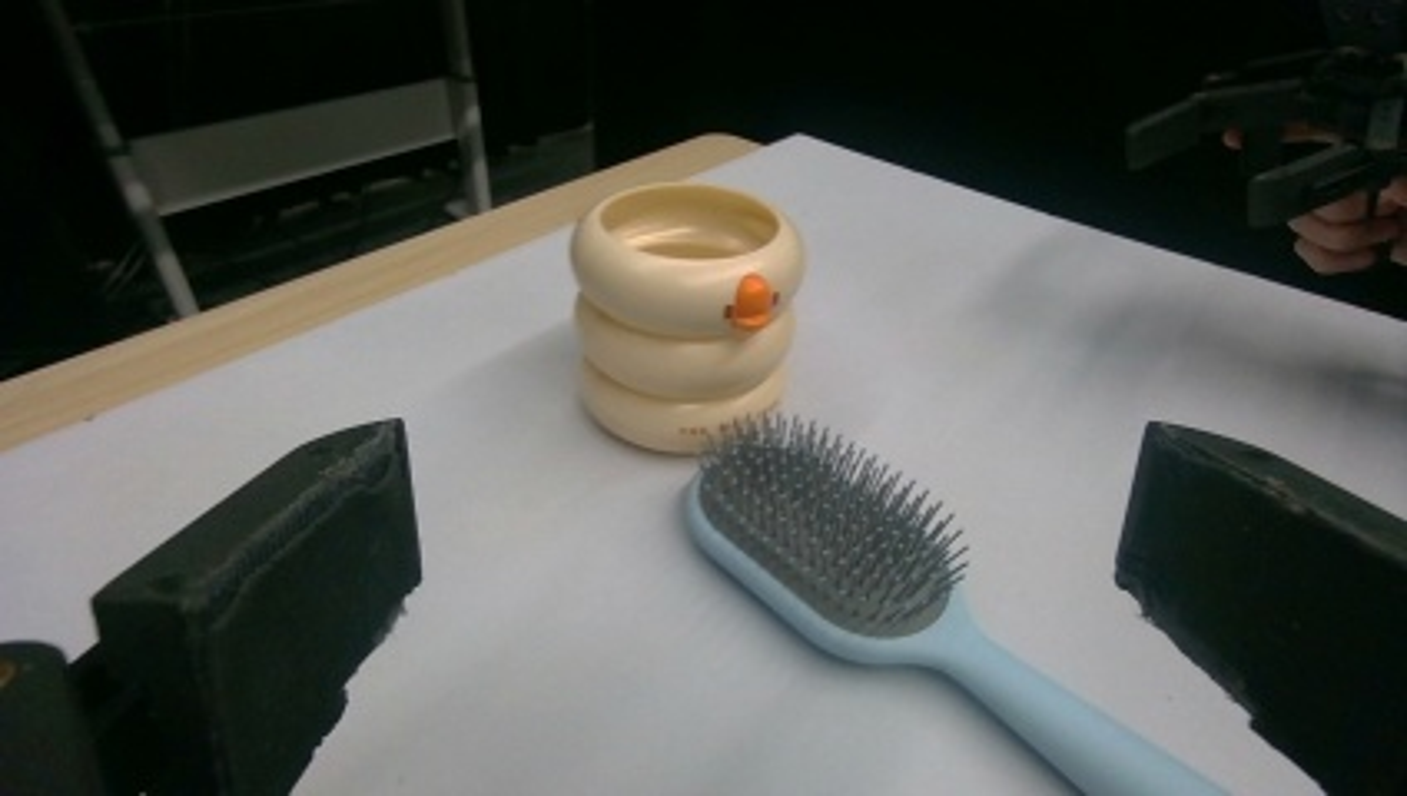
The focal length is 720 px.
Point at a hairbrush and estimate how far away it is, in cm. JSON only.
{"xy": [808, 519], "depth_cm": 27.5}
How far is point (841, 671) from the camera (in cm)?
25.5
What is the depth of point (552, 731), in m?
0.230
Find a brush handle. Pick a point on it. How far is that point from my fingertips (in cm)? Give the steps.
Where the fingertips would meet: pixel (769, 439), depth ≈ 11.2 cm
Brush handle: pixel (1106, 757), depth ≈ 22.4 cm
Ahead = object depth - fingertip depth = 22.4 - 11.2 = 11.2 cm
Right of the fingertips ≈ 11.7 cm
Down from the fingertips ≈ 10.7 cm
Straight-line distance = √(ahead² + right² + down²) = √(11.2² + 11.7² + 10.7²) = 19.4 cm
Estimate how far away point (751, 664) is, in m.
0.254
